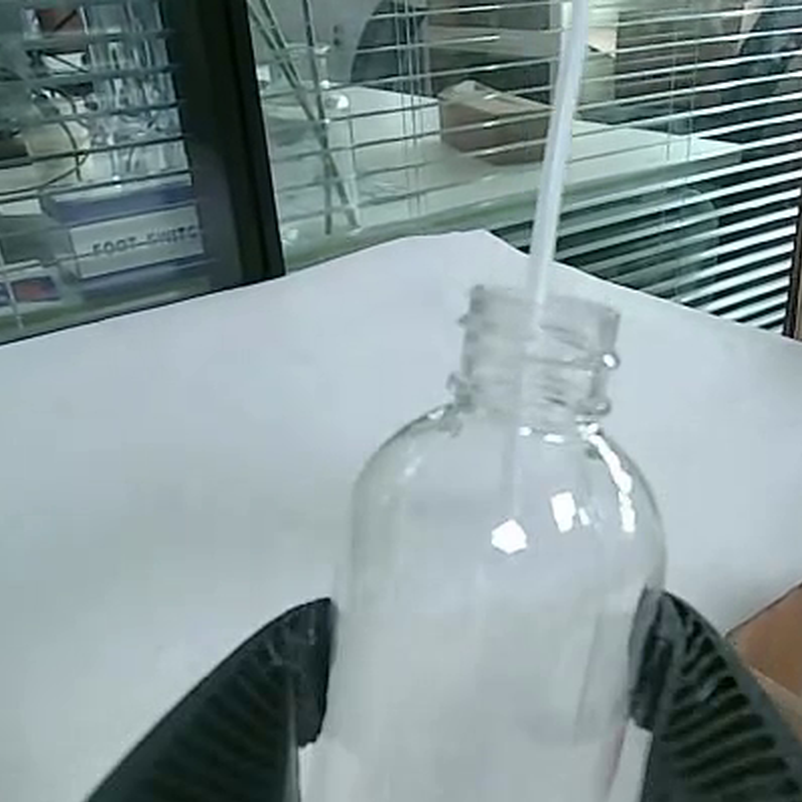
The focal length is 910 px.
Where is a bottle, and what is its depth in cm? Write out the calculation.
Position in the image: (504, 579)
Opposite edges: (339, 615), (630, 659)
Size in the image = sqrt((630 - 339)**2 + (659 - 615)**2) = 294 px
Real size ~ 4.1 cm
Distance from the camera = focal length * real size / size in the image = 910 * 4.1 / 294 = 12.7 cm
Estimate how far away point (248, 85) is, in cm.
69.7
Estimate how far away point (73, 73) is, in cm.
68.4
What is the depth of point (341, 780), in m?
0.131
